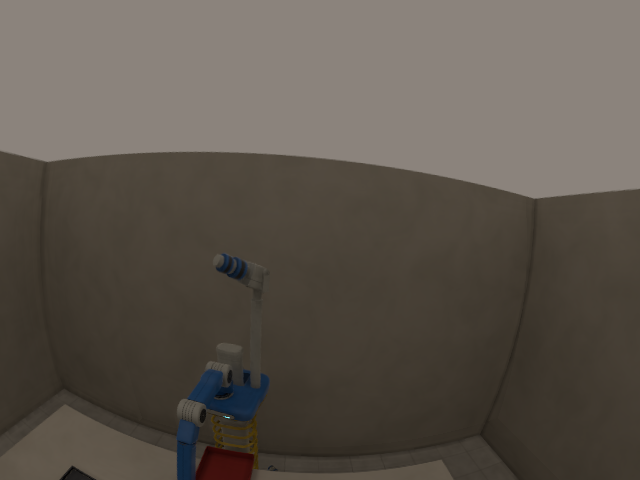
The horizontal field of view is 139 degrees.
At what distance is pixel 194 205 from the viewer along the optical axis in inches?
66.75

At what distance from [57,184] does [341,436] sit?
352.5 cm

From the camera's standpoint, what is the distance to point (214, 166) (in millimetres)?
1691

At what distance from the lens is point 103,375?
66.85 inches

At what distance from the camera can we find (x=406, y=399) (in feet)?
6.136

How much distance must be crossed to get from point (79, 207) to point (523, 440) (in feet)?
14.694

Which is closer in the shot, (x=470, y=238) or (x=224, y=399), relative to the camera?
(x=224, y=399)

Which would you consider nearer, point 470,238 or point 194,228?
point 194,228

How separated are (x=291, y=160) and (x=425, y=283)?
1.301 m

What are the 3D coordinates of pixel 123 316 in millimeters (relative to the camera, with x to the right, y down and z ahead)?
(-1625, 633, 1693)

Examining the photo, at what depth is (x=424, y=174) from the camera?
178.3cm

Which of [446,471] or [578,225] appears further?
[578,225]

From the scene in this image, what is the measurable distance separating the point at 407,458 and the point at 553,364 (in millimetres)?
1569

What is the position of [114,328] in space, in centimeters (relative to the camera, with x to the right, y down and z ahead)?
(-176.5, 76.0, 169.1)

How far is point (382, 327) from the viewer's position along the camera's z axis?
1.819m

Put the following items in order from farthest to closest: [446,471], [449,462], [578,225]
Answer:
[449,462]
[578,225]
[446,471]

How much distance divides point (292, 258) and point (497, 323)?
1871 millimetres

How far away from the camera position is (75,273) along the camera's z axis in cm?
164.2

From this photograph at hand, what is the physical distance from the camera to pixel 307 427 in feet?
6.006

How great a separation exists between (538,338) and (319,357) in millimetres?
1915

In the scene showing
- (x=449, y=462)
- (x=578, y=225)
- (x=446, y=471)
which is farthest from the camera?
(x=449, y=462)

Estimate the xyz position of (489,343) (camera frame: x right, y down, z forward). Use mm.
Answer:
(1519, 928, 1897)

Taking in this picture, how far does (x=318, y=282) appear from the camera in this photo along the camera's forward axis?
1.774 metres
